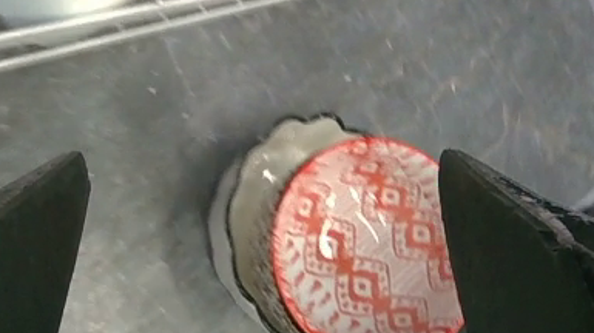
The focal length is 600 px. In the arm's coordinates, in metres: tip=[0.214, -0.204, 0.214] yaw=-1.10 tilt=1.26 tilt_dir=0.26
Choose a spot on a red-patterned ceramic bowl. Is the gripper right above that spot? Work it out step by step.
Red-patterned ceramic bowl: pixel (358, 238)
Where the gripper would land: (51, 227)
Error right in the picture ≈ 0.168 m
Error up in the picture ≈ -0.003 m
Picture right, in the arm's axes = (cos(yaw), sin(yaw)) = (cos(-1.10), sin(-1.10)) = (0.454, -0.891)
Picture up, in the arm's axes = (-sin(yaw), cos(yaw)) = (0.891, 0.454)
Move = error right * picture right + error up * picture up = 0.168 * (0.454, -0.891) + (-0.003) * (0.891, 0.454) = (0.074, -0.151) m
Goal = tip + move = (0.214, -0.204) + (0.074, -0.151) = (0.288, -0.355) m
Distance to move = sqrt(0.074^2 + (-0.151)^2) = 0.168 m
Lined up (within 0.02 m)? 0.168 >= 0.02, so no
